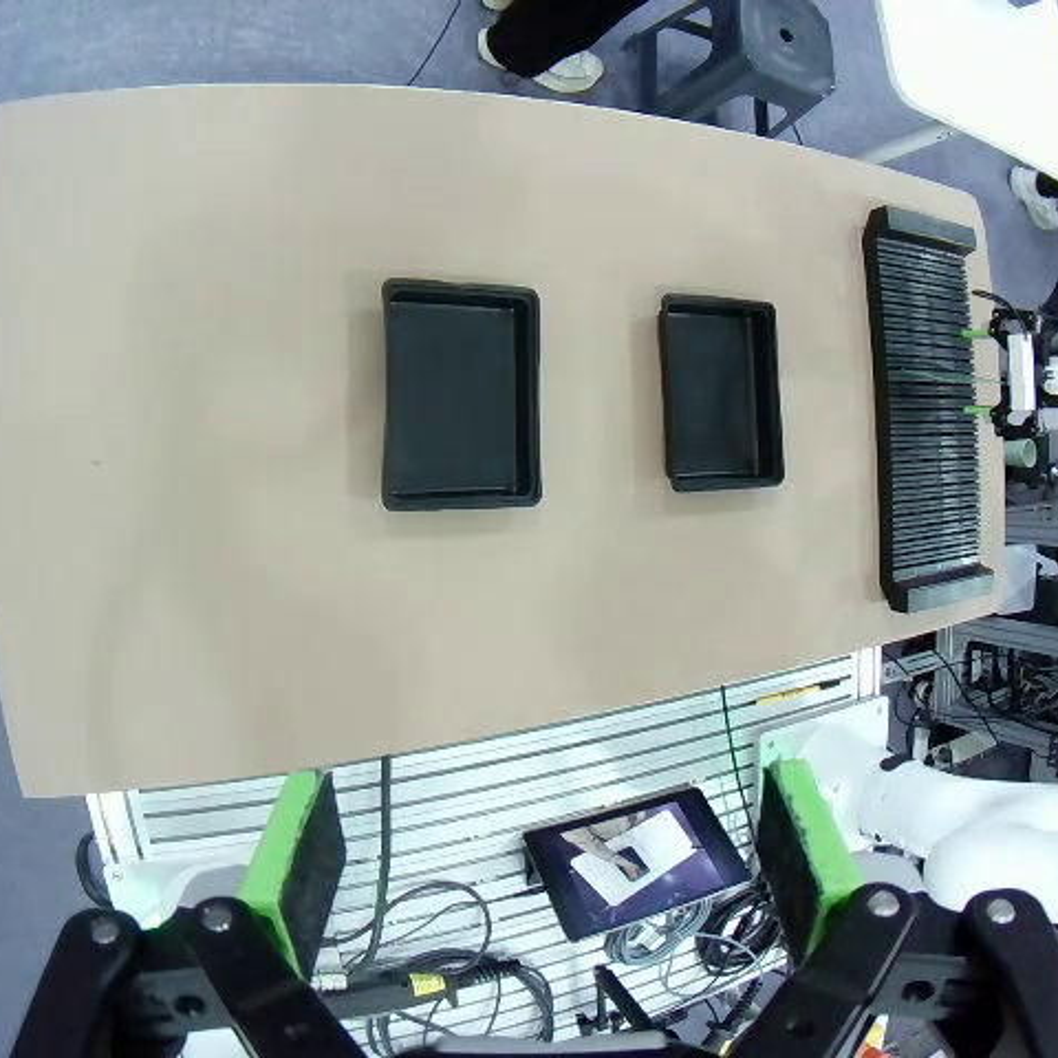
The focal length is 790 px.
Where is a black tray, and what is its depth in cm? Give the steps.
Position in the image: (717, 340)
Endpoints: (715, 298), (726, 487)
Size in pixels = sqrt((726 - 715)^2 + (487 - 298)^2) = 189 px
Physical size ≈ 18.9 cm
Depth = focal length * physical size / size in pixels = 790 * 18.9 / 189 = 79.0 cm
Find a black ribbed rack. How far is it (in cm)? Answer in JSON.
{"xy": [918, 292], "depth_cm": 87.0}
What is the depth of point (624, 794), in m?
0.944
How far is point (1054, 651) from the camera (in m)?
1.707
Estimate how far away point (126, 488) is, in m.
0.572
